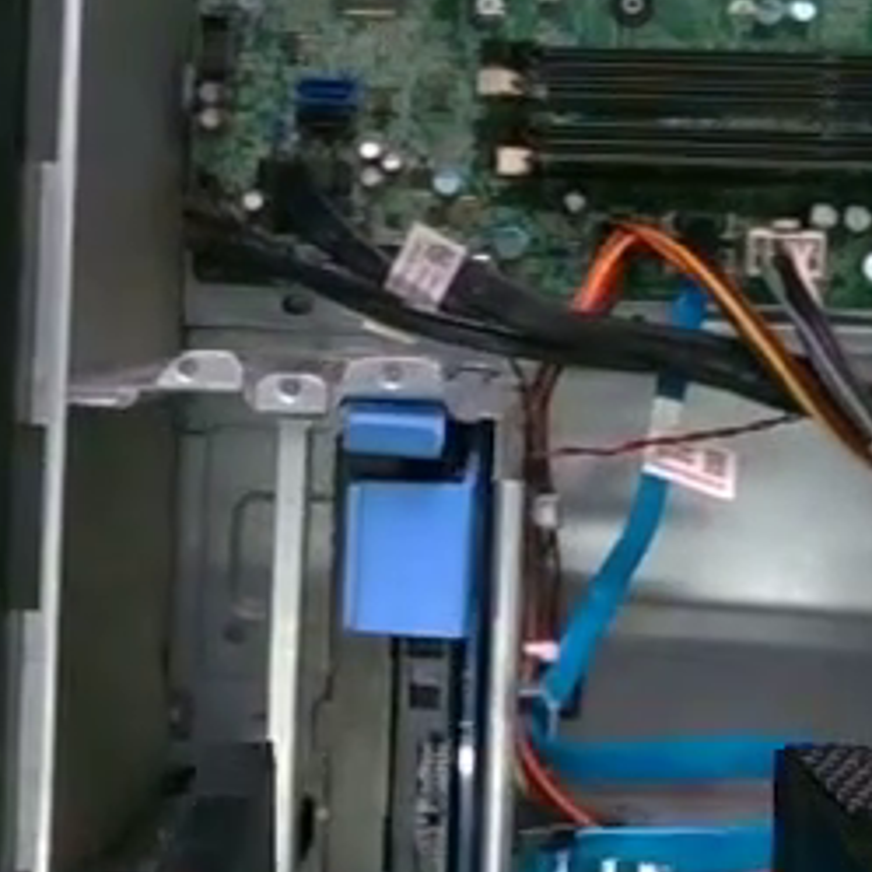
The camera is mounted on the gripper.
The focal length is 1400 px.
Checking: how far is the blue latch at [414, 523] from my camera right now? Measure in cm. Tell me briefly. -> The blue latch at [414, 523] sits 24.1 centimetres from the camera.
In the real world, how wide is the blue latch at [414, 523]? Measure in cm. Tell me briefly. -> The blue latch at [414, 523] has a width of 2.3 centimetres.
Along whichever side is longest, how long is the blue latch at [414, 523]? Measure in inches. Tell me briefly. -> Tip to tip, the blue latch at [414, 523] measures about 1.6 inches.
